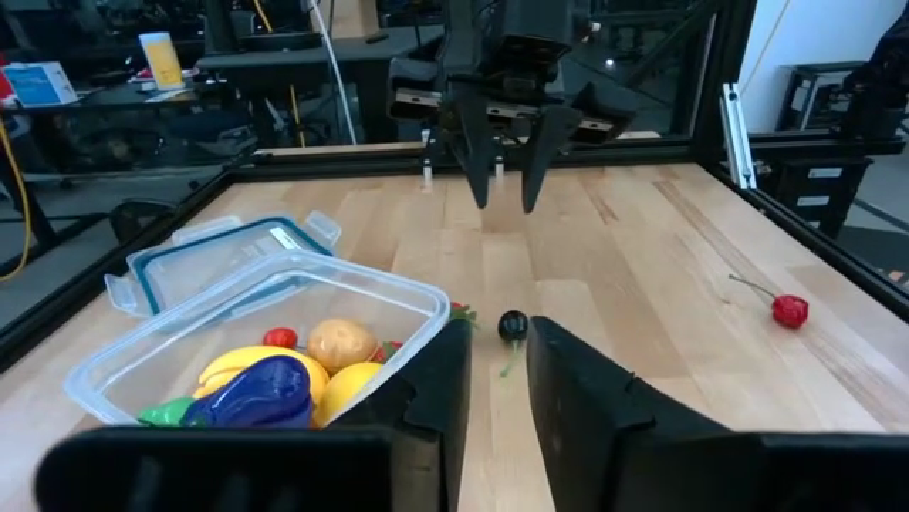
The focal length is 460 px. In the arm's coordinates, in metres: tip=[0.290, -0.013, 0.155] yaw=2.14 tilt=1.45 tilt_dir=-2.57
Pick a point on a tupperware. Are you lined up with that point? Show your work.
Tupperware: pixel (307, 289)
Going straight down, the gripper lands: below the image
Offset right in the image ≈ -0.156 m
Offset up in the image ≈ 0.277 m
Image right, in the arm's axes = (cos(yaw), sin(yaw)) = (cos(2.14), sin(2.14)) = (-0.539, 0.842)
Image up, in the arm's axes = (-sin(yaw), cos(yaw)) = (-0.842, -0.539)
Move = offset right * image right + offset up * image up = -0.156 * (-0.539, 0.842) + 0.277 * (-0.842, -0.539) = (-0.149, -0.281) m
Target = tip + move = (0.290, -0.013) + (-0.149, -0.281) = (0.141, -0.294) m
Length of the move = sqrt((-0.149)^2 + (-0.281)^2) = 0.318 m
Lined up (within 0.02 m)? 0.318 >= 0.02, so no
